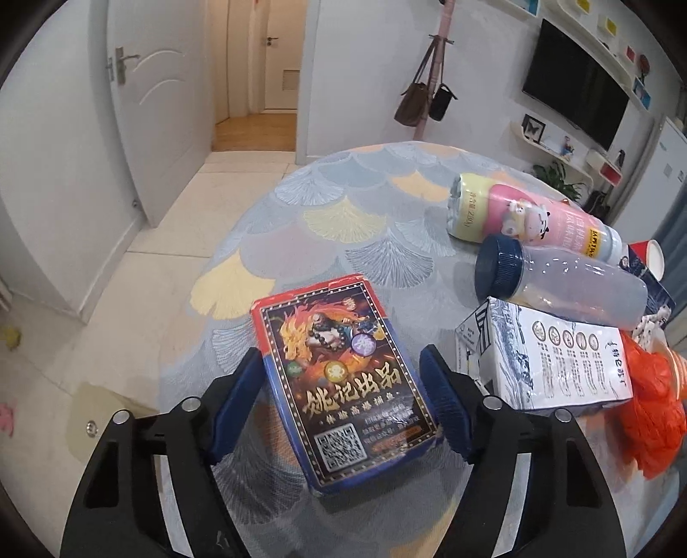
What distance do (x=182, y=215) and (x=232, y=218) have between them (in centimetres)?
34.1

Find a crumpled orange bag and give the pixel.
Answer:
(653, 408)

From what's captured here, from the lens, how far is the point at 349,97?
4.307ft

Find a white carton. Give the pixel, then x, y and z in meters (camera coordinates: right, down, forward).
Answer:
[545, 361], at (0.098, 0.037, 0.097)

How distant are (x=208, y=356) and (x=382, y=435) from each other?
3.73 inches

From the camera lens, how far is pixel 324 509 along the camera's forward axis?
0.084 metres

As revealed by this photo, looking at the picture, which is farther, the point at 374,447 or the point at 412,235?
the point at 412,235

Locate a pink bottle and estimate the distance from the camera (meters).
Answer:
(533, 219), 0.152 meters

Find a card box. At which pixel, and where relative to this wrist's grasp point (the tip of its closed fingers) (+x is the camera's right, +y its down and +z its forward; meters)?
(344,378), offset (0.000, 0.004, -0.026)

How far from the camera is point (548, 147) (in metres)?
1.323

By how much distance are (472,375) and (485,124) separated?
1.860 meters

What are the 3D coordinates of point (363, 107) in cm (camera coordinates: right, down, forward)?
(11.4, -108.9, 136.2)

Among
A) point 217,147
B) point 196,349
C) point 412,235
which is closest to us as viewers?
point 196,349

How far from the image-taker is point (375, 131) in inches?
58.55

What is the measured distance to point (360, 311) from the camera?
123 millimetres

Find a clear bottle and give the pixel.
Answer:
(563, 288)

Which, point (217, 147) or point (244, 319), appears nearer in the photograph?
point (244, 319)

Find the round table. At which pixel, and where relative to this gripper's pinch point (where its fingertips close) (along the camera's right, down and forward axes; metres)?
[344,185], offset (0.000, -0.123, 0.094)

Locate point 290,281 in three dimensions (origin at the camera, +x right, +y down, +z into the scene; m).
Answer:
(-0.032, -0.002, 0.157)

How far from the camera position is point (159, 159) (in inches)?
44.60

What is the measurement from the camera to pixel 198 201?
1387 mm

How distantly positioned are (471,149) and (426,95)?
66.2 centimetres

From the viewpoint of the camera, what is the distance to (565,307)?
0.118m
